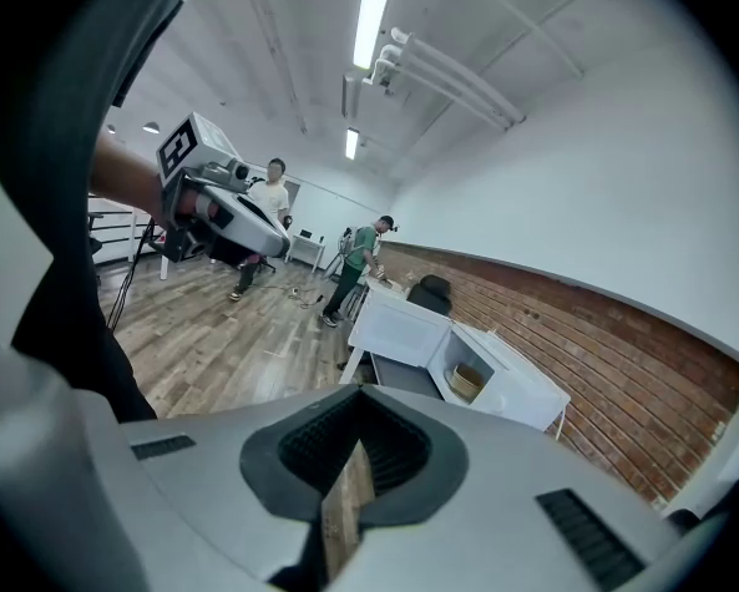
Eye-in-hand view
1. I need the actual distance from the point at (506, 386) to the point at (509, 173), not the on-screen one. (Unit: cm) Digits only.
165.0
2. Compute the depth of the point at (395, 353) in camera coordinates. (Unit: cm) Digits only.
75.6
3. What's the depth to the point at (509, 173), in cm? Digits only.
117.2
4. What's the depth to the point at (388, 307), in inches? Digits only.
27.5
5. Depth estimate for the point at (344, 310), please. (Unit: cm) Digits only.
283.5
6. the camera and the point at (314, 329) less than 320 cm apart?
yep
